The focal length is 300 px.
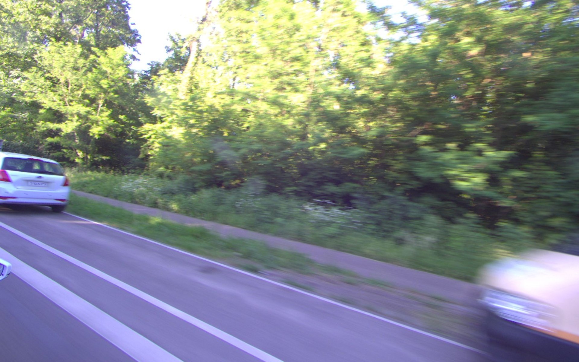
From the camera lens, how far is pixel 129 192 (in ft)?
45.9

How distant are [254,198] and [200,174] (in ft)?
12.2

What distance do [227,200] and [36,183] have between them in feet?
19.2

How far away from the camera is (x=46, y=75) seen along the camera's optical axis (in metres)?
21.7

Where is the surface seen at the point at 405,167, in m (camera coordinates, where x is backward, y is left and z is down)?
(-10.01, -3.86, -0.69)

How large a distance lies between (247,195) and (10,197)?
6.83 metres

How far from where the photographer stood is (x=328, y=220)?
32.1 feet

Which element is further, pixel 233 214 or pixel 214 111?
pixel 214 111

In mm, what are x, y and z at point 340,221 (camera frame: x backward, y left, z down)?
(-9224, -1525, 972)

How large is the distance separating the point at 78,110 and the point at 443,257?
24808 millimetres

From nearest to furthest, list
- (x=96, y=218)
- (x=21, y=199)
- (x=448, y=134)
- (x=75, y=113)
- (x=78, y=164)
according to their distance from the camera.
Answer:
1. (x=21, y=199)
2. (x=96, y=218)
3. (x=448, y=134)
4. (x=75, y=113)
5. (x=78, y=164)

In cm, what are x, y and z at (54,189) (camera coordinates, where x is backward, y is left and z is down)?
(-809, 643, 0)

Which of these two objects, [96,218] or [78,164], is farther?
[78,164]

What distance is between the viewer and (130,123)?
25826 mm

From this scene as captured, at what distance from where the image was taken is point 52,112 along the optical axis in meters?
23.1

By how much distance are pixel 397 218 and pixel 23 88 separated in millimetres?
24826

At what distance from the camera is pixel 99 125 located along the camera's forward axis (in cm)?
2246

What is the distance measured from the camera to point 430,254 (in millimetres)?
7812

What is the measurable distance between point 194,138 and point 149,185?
11.5ft

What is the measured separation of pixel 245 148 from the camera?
1260 cm

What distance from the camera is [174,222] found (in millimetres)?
9117

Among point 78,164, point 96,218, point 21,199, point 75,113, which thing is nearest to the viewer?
point 21,199

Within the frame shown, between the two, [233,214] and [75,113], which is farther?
[75,113]
